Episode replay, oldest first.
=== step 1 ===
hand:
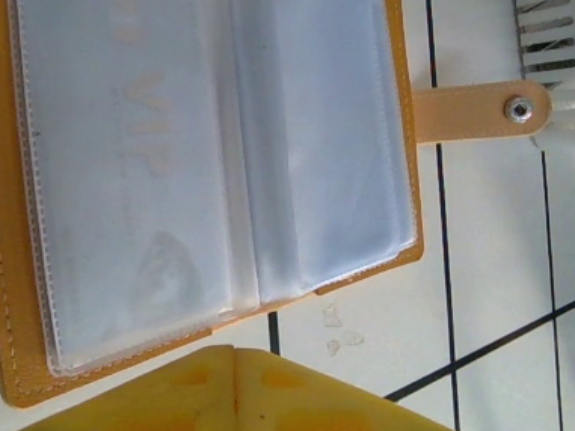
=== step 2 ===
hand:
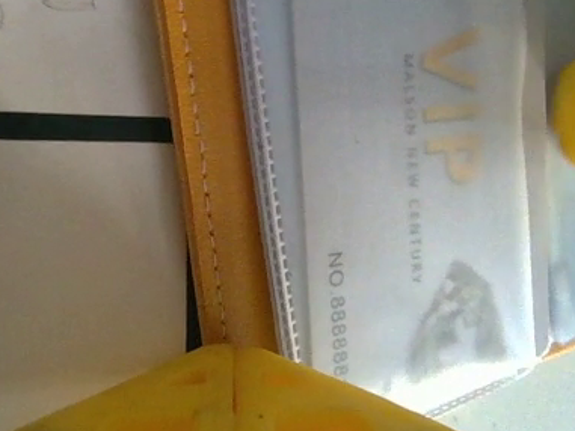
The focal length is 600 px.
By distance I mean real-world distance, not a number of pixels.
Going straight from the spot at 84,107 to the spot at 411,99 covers 2 inches.
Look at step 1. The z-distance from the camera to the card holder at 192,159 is 6 inches.
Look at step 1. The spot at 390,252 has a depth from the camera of 8 inches.
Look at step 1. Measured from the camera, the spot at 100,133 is 5 inches away.
